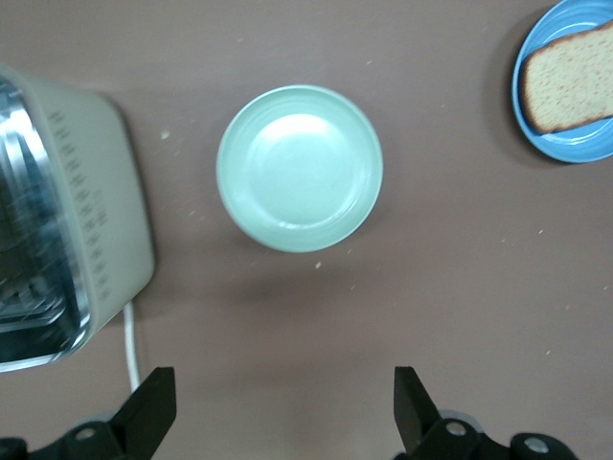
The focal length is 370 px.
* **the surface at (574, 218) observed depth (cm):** 51.3
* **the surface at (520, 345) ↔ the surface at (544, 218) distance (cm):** 19.3
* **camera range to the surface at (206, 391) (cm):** 53.6
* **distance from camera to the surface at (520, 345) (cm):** 55.3
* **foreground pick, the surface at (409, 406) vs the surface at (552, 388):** surface at (409, 406)
